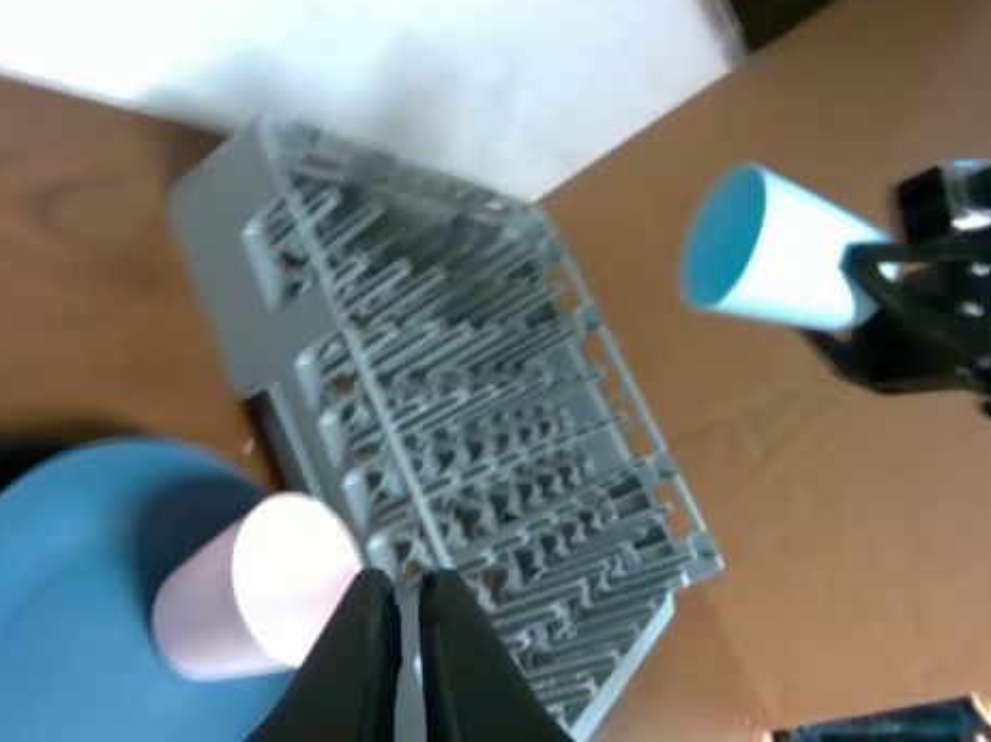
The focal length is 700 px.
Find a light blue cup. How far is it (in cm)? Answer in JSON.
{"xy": [771, 239], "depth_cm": 33.2}
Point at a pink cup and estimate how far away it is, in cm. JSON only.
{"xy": [249, 595], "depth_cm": 29.0}
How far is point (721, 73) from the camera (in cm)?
92.2
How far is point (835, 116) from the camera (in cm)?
85.5
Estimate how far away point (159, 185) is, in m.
0.503
